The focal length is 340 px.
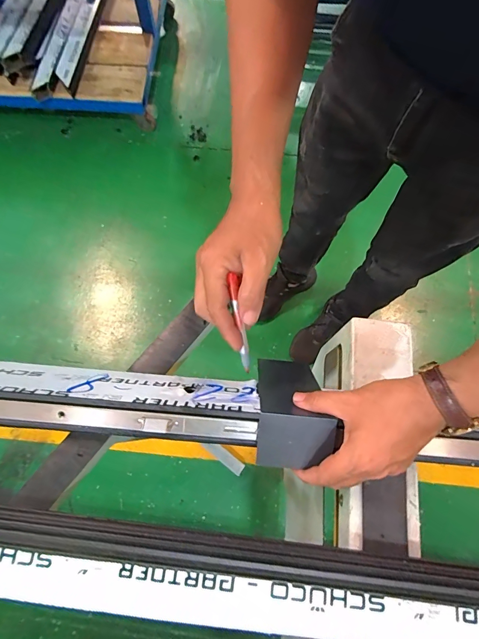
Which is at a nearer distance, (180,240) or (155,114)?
(180,240)

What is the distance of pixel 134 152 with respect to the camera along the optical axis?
1440 millimetres

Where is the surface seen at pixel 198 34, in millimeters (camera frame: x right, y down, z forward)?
(-198, -1370, 1646)

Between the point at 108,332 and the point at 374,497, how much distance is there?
1.064 metres

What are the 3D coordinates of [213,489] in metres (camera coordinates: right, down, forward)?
(-0.085, 0.554, 1.114)

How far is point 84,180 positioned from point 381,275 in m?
1.251

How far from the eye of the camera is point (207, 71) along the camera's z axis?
1591 millimetres

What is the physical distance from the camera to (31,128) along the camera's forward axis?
1.483 metres

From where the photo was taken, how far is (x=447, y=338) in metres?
1.269

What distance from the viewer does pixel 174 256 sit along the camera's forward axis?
4.333ft

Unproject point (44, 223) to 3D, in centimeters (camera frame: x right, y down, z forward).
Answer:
(-76.2, -37.3, 133.8)

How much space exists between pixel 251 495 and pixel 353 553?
0.775 meters

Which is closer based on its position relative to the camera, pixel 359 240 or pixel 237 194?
pixel 237 194

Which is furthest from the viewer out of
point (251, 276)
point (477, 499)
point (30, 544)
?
point (477, 499)

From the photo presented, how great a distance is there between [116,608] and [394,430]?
0.320 meters

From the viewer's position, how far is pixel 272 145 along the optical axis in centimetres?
32.9

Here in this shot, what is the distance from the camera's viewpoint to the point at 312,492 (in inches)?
25.61

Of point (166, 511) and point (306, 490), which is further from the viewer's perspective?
point (166, 511)

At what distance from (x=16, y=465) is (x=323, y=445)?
3.890 ft

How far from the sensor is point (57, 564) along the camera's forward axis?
13.69 inches

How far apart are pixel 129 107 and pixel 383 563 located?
1749 millimetres

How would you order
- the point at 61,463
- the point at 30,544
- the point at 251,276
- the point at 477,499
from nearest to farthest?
the point at 251,276, the point at 30,544, the point at 61,463, the point at 477,499

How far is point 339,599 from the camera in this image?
339mm
